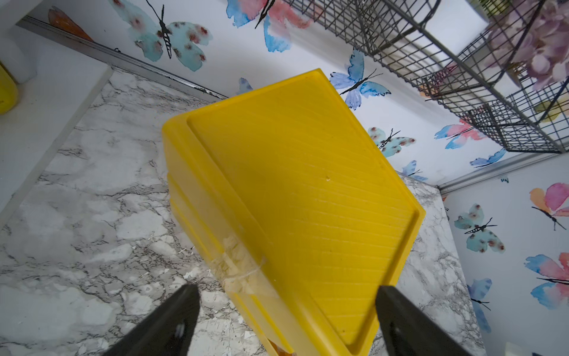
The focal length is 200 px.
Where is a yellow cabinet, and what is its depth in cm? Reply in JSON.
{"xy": [292, 184], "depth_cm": 16.1}
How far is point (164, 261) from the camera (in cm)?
28.9
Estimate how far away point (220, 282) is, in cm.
29.3
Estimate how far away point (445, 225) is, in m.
0.66
